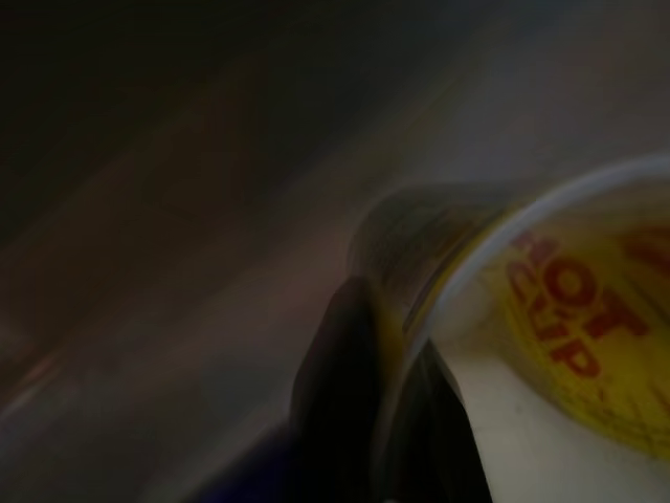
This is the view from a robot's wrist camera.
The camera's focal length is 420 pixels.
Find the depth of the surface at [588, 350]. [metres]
0.112

